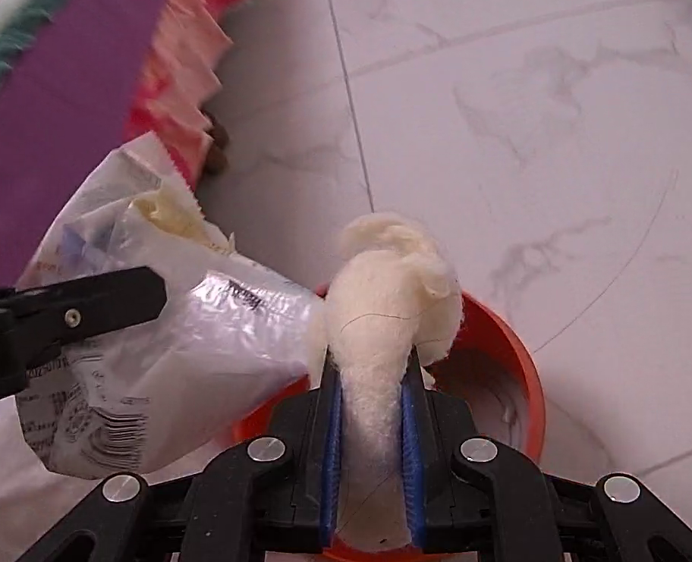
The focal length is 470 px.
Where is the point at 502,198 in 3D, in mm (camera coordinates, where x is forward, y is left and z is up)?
(653, -230, 119)

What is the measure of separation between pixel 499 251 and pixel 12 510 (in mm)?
613

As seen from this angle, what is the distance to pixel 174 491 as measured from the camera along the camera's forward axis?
2.88 inches

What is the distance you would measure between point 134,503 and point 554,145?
0.734m

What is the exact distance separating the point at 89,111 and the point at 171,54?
24.8cm

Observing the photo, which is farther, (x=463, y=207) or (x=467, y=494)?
(x=463, y=207)

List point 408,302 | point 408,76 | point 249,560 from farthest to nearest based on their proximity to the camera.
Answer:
1. point 408,76
2. point 408,302
3. point 249,560

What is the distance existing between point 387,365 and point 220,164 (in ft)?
2.701

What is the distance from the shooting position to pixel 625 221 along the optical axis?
1.880 feet

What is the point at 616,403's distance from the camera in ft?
1.626

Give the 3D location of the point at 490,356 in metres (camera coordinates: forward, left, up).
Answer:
(0.543, -0.173, -0.092)

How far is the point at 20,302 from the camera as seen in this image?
3.81 inches

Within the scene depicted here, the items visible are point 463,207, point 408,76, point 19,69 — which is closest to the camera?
point 19,69

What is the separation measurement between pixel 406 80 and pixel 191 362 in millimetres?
786

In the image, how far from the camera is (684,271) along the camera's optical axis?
0.516 meters

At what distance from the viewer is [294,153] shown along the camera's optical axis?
32.51 inches

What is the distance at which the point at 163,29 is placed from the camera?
607 millimetres

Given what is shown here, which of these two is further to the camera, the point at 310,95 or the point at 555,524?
the point at 310,95

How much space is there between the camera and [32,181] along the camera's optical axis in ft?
1.107

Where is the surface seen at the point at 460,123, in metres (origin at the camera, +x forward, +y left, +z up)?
(0.731, -0.190, 0.260)

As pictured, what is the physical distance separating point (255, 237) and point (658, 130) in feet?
2.283

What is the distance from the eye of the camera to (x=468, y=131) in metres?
0.720

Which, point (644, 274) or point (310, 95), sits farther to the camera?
point (310, 95)
